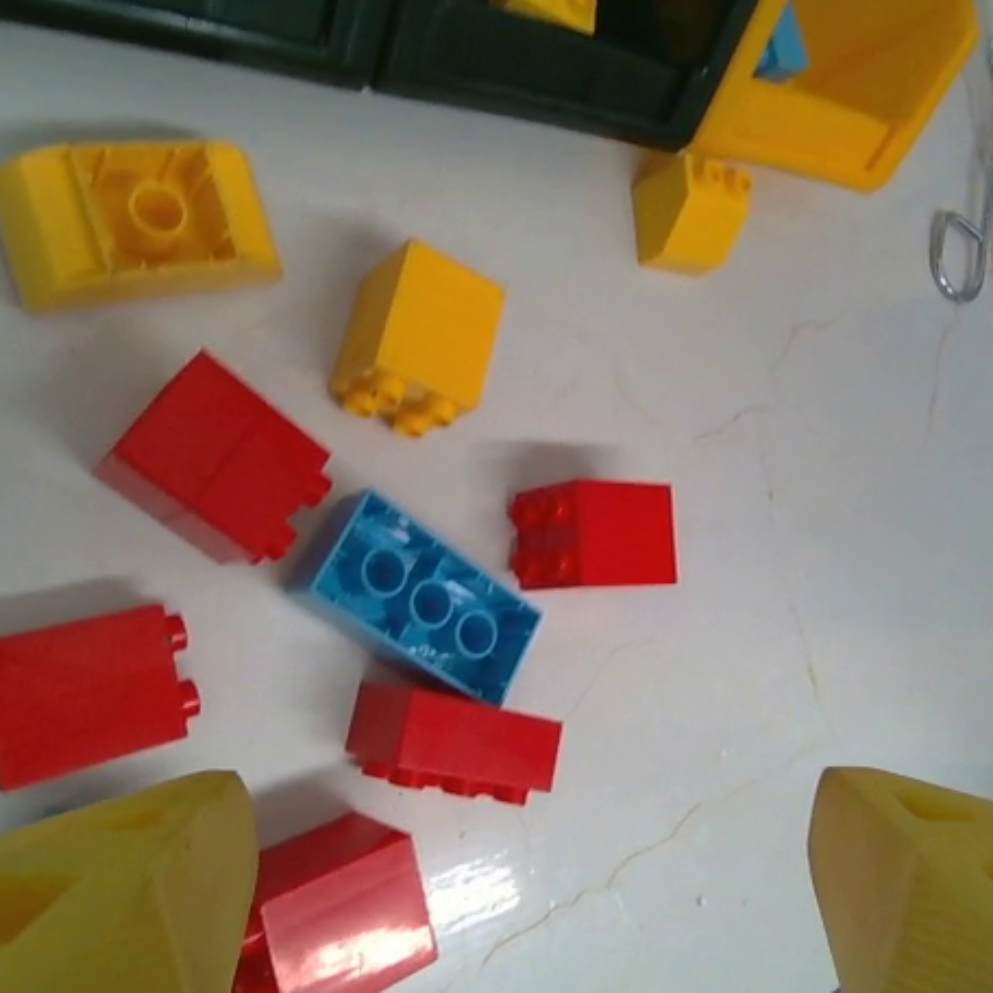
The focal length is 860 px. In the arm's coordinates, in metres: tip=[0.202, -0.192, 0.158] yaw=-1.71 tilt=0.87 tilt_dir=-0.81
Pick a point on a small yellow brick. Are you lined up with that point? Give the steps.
Small yellow brick: pixel (693, 197)
Going straight down, the gripper lands at: (183, 732)
Error right in the picture ≈ 0.153 m
Error up in the picture ≈ 0.175 m
Picture right, in the arm's axes = (cos(yaw), sin(yaw)) = (cos(-1.71), sin(-1.71)) = (-0.139, -0.990)
Picture up, in the arm's axes = (-sin(yaw), cos(yaw)) = (0.990, -0.139)
Move = error right × picture right + error up × picture up = 0.153 × (-0.139, -0.990) + 0.175 × (0.990, -0.139) = (0.152, -0.176) m
New position = tip + move = (0.202, -0.192) + (0.152, -0.176) = (0.354, -0.368) m
Distance to move = √(0.152² + (-0.176)²) = 0.233 m
Lined up (within 0.02 m)? 0.233 ≥ 0.02, so no
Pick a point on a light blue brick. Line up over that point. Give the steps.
Light blue brick: pixel (377, 573)
Going straight down, the gripper lands at: (183, 732)
Error right in the picture ≈ 0.044 m
Error up in the picture ≈ 0.039 m
Picture right, in the arm's axes = (cos(yaw), sin(yaw)) = (cos(-1.71), sin(-1.71)) = (-0.139, -0.990)
Picture up, in the arm's axes = (-sin(yaw), cos(yaw)) = (0.990, -0.139)
Move = error right × picture right + error up × picture up = 0.044 × (-0.139, -0.990) + 0.039 × (0.990, -0.139) = (0.032, -0.049) m
New position = tip + move = (0.202, -0.192) + (0.032, -0.049) = (0.234, -0.241) m
Distance to move = √(0.032² + (-0.049)²) = 0.059 m
Lined up before the move (within 0.02 m)? 0.059 ≥ 0.02, so no
